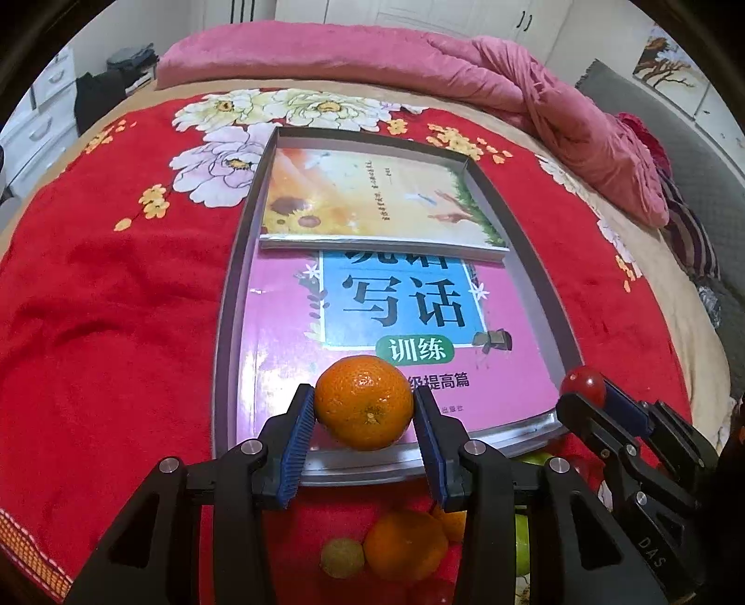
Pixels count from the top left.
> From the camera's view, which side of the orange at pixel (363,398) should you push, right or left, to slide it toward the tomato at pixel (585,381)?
Left.
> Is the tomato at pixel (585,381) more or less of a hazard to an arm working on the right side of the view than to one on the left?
More.
